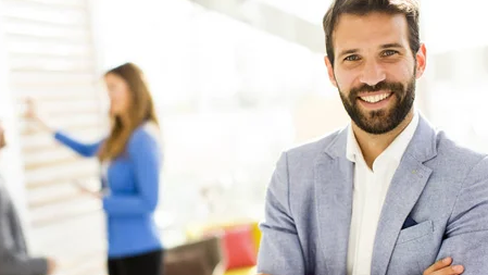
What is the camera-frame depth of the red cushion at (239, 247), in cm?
588.7
